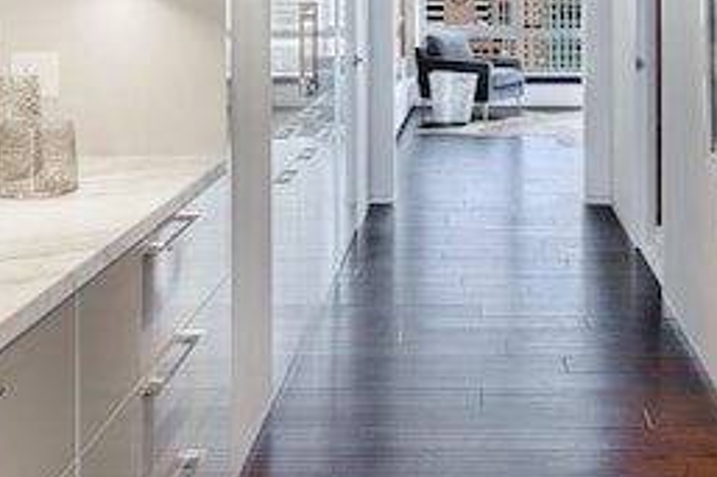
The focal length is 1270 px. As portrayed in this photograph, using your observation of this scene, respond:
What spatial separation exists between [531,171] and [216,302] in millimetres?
6324

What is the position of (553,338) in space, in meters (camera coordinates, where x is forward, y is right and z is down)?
(4.78, 0.74, 0.37)

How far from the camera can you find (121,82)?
124 inches

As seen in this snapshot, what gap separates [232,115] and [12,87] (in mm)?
696

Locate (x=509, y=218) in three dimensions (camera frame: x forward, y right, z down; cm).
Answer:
(724, 87, -11)

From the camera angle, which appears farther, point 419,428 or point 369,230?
point 369,230

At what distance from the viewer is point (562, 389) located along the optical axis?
4193 millimetres

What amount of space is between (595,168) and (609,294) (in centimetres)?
230

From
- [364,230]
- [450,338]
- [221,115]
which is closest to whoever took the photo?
[221,115]

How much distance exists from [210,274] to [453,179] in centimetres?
594

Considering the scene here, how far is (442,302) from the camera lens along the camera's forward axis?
5.35 metres

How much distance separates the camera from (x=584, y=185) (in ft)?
25.4

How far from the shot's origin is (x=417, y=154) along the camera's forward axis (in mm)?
10115

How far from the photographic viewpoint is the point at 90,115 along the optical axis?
3160 mm

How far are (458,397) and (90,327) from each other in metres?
2.21

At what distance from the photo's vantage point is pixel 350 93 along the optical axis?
6.59 meters

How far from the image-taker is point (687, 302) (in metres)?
4.69

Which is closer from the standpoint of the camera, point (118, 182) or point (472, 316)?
point (118, 182)

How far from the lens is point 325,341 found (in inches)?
190

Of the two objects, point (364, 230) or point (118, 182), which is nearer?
point (118, 182)

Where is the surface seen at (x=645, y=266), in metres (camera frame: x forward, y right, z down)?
(5.93, 1.36, 0.13)

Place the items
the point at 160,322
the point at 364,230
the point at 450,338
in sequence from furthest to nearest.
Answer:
the point at 364,230, the point at 450,338, the point at 160,322

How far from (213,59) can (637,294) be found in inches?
112
